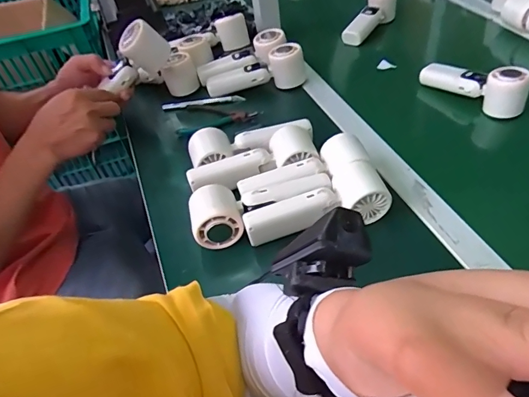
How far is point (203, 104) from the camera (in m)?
0.69
